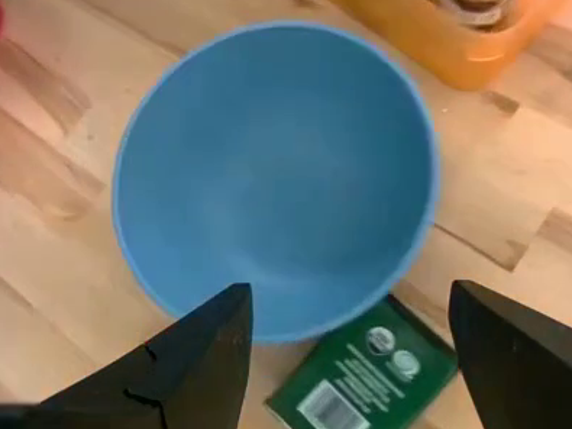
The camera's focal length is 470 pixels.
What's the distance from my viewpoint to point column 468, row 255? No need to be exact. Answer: It's about 10 in away.
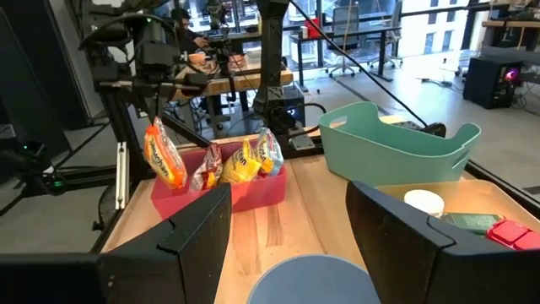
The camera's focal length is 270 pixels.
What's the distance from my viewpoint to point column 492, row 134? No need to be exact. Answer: It's about 97 in away.
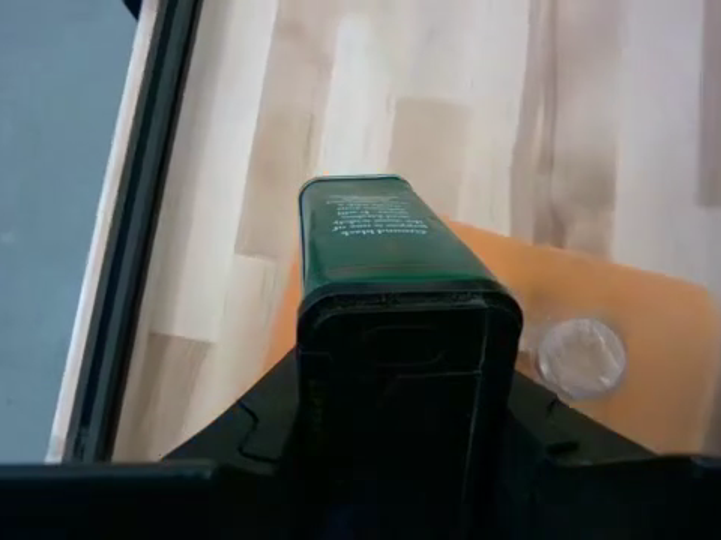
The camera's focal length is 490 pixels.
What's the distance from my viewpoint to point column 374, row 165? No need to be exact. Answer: It's about 12 in away.
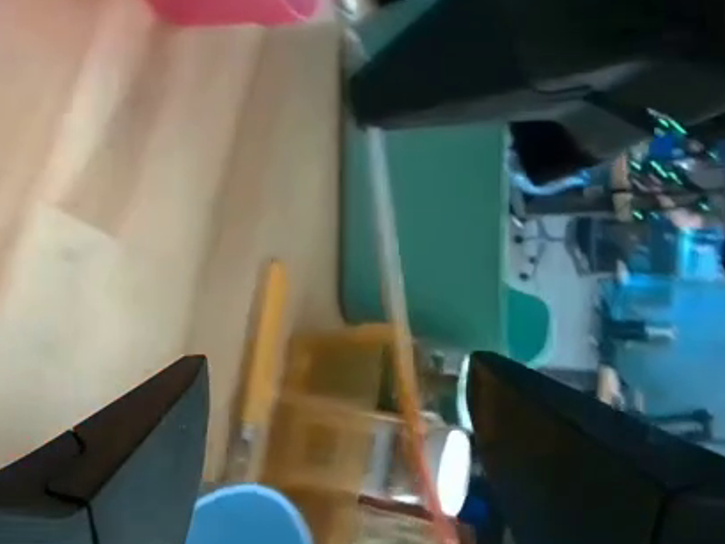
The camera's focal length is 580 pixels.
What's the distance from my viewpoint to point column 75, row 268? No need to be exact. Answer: It's about 9 in away.
